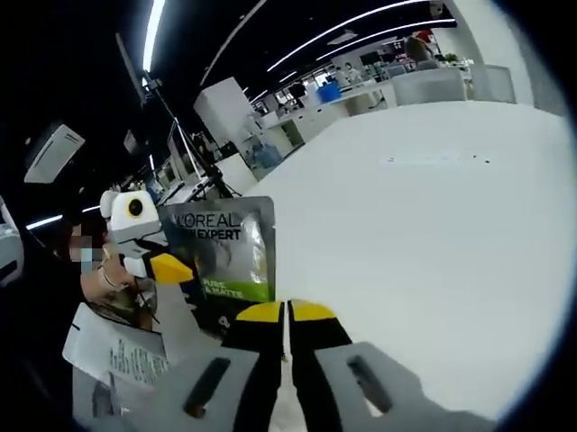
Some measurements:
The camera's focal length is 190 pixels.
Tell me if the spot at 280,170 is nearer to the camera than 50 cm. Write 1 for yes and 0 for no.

0

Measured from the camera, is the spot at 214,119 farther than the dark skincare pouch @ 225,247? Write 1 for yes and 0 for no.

1

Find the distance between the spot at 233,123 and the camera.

roughly 381 cm

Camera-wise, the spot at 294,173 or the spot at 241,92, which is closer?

the spot at 294,173

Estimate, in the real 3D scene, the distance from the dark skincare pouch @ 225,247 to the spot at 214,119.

roughly 469 cm

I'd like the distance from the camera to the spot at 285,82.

roughly 451 cm

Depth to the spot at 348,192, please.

roughly 35 cm

